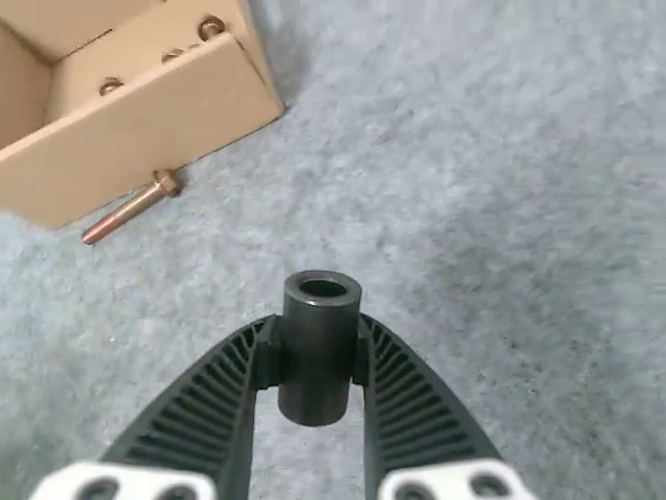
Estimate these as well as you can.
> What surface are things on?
They are on a mottled grey, felt-like surface.
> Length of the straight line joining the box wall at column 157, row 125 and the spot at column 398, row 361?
23.1 centimetres
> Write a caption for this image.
A two-fingered gripper grasps a dark tube near a box of bolts.
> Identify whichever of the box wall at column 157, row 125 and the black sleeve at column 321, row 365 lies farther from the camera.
the box wall
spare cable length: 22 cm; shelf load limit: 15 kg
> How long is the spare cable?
The spare cable is 22 cm long.
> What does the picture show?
A gripper holds a dark hollow cylinder above a mottled grey surface, with a copper-coloured bolt lying beside an open cardboard box that has more bolts in it.
